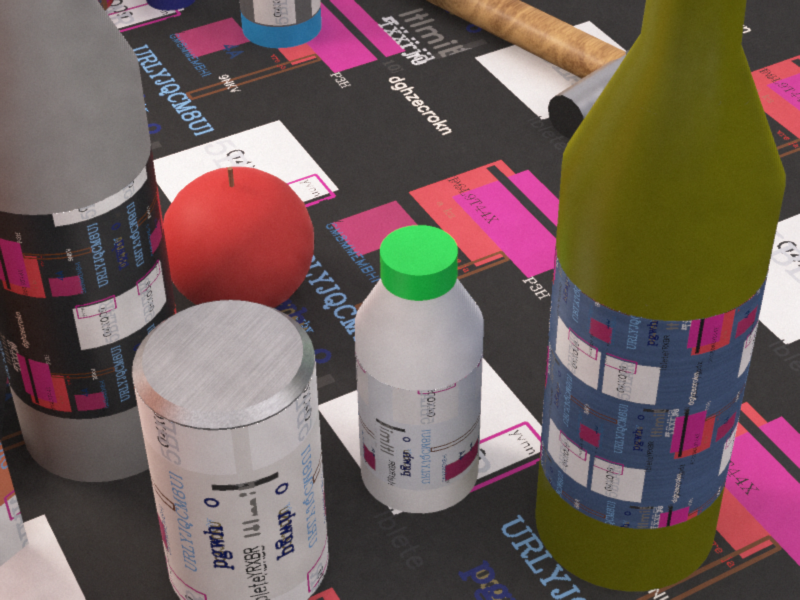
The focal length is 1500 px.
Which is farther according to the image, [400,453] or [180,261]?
[180,261]

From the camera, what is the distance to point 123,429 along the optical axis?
641mm

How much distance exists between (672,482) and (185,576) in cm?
19.2

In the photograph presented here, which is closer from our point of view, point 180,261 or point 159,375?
point 159,375

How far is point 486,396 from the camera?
695 millimetres

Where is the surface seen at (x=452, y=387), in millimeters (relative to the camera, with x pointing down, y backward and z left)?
(35, -597, -21)

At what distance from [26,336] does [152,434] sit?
96 mm

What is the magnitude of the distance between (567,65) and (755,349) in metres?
0.240

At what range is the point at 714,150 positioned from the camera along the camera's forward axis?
0.478m

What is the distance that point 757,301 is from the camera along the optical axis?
1.729ft

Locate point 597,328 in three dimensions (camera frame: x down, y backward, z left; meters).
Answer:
(0.010, -0.526, -0.069)

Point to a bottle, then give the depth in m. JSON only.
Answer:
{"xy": [419, 375], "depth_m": 0.588}

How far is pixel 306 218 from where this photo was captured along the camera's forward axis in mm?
717

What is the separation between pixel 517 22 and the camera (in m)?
0.896

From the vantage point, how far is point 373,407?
611 mm

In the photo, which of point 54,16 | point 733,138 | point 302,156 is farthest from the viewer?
point 302,156

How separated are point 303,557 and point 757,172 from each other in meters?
0.231

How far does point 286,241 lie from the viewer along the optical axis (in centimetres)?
70.0
